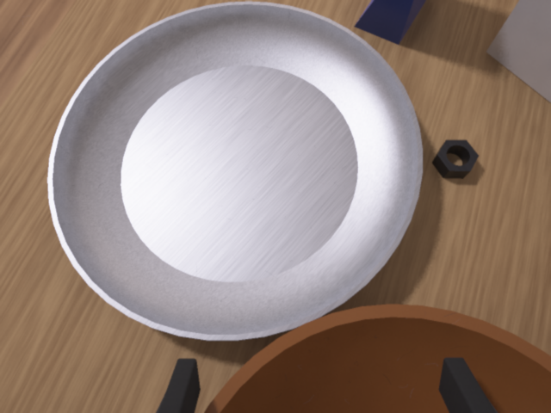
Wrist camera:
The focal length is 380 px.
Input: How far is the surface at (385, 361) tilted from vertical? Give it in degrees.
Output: 41
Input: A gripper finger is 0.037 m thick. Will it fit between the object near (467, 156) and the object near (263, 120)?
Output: no
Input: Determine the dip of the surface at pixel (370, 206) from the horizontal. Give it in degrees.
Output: 26
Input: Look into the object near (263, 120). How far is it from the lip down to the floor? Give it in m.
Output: 0.023
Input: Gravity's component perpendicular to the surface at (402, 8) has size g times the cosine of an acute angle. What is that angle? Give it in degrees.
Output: 90
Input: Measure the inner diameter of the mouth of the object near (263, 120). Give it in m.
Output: 0.192
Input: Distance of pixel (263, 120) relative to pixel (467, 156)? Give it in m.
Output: 0.118
